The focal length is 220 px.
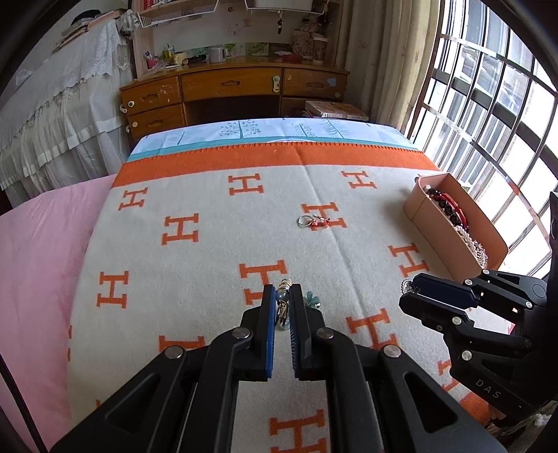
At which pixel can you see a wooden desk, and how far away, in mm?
(237, 86), 887 mm

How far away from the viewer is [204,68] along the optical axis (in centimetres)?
78.2

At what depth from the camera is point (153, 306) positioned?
0.176 m

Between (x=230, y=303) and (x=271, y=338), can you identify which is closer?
(x=271, y=338)

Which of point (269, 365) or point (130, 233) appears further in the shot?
point (130, 233)

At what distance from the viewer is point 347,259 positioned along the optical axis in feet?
0.734

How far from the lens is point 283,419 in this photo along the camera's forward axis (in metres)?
0.121

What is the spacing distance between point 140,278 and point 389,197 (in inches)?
13.70

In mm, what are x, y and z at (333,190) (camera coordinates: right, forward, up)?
(77, 297, 51)

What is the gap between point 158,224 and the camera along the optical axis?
242 millimetres

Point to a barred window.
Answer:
(490, 122)

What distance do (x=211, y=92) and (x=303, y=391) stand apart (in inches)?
45.18

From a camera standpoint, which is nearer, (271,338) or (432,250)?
(271,338)

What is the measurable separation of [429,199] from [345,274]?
6.08 inches

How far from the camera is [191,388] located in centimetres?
5.7

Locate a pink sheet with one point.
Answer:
[40, 252]

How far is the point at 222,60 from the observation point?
2.834 feet

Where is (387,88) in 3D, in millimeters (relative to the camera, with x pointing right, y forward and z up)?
(416, 631, 536)

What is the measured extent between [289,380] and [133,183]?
350mm

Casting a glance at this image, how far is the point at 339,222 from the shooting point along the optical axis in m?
0.258
